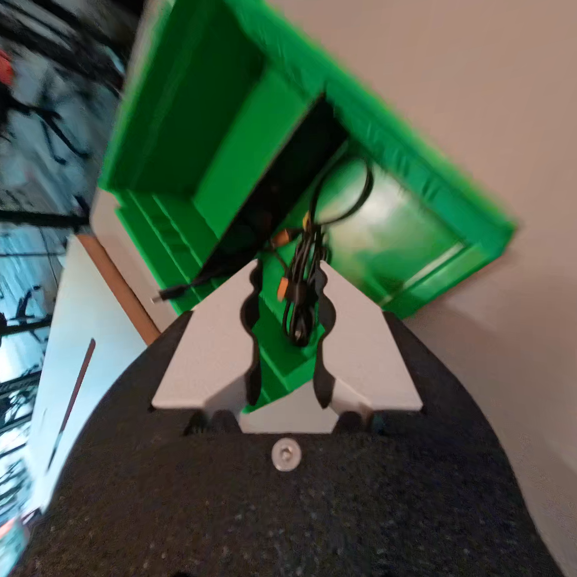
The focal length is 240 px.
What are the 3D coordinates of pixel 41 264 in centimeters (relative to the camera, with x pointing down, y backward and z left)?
(-26.0, -266.8, 271.8)

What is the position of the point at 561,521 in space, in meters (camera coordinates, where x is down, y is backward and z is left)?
(0.180, -0.187, -0.211)

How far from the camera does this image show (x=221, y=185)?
0.305m

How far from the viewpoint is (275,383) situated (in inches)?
9.17

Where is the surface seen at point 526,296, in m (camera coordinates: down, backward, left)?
(0.006, -0.178, -0.175)

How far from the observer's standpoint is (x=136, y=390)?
0.218 feet

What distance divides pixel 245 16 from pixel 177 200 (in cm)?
19.7

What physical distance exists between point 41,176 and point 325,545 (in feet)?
11.383

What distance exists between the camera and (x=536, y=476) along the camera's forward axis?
0.190 meters

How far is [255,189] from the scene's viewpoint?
192 millimetres

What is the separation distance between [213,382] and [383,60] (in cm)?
27.6

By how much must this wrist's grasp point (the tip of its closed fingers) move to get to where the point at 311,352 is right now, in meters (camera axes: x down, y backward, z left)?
(0.085, -0.115, -0.025)

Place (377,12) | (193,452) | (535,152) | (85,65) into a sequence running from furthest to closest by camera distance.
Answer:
(85,65)
(377,12)
(535,152)
(193,452)

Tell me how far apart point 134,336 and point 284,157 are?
39.9 cm

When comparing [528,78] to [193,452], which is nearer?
[193,452]

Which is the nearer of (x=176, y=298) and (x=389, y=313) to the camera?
(x=389, y=313)

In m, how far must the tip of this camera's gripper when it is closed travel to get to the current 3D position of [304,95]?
0.192

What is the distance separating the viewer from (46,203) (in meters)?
1.965

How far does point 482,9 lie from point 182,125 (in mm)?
262

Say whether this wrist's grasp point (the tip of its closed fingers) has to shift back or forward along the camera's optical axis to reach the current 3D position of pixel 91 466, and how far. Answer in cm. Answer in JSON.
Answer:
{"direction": "back", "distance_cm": 10.1}

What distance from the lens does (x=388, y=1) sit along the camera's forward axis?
197 mm

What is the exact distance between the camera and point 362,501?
0.144 ft

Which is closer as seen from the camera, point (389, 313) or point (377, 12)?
point (389, 313)

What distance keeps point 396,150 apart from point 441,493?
152 mm

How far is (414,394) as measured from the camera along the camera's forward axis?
0.217 ft

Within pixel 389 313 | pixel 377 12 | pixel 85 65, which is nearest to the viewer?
pixel 389 313

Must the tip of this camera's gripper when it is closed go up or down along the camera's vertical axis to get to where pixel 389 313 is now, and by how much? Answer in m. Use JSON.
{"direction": "down", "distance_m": 0.024}
